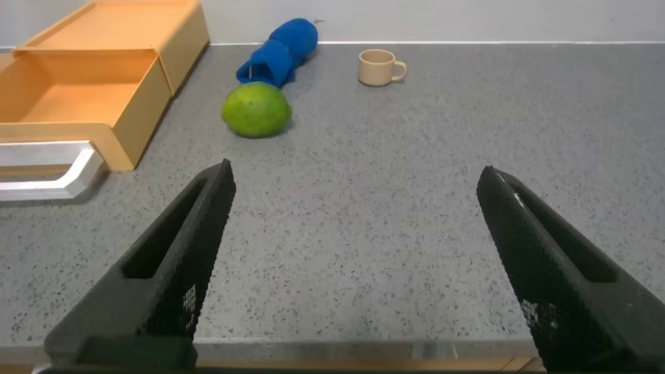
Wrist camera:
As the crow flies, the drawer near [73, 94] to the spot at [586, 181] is 0.687 m.
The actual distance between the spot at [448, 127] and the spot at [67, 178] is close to 0.436 m.
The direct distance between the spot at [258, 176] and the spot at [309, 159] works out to 0.062 m.
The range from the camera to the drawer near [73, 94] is 0.494 m.
